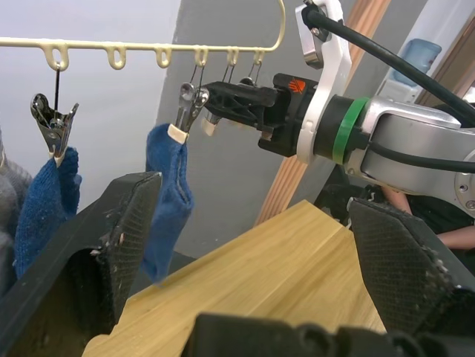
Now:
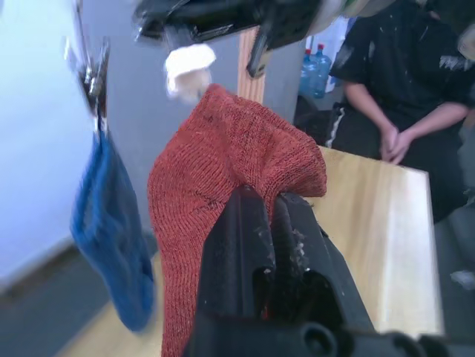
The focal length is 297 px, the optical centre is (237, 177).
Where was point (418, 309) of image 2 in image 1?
out of view
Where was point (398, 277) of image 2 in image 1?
out of view
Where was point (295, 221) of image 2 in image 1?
on the gripper
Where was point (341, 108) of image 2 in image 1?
[372, 193]
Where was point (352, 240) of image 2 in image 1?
hidden
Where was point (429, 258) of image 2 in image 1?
out of view
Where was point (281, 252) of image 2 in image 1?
on the gripper
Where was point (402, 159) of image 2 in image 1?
hidden
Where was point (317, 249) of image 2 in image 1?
on the gripper
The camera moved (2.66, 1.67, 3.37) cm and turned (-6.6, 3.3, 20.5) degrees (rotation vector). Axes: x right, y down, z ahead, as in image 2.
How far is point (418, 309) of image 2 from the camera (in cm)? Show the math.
In image 1: out of view, so can't triangulate
Depth ≈ 33.5 cm
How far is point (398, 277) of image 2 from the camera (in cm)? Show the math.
In image 1: out of view, so can't triangulate
Depth ≈ 37.4 cm
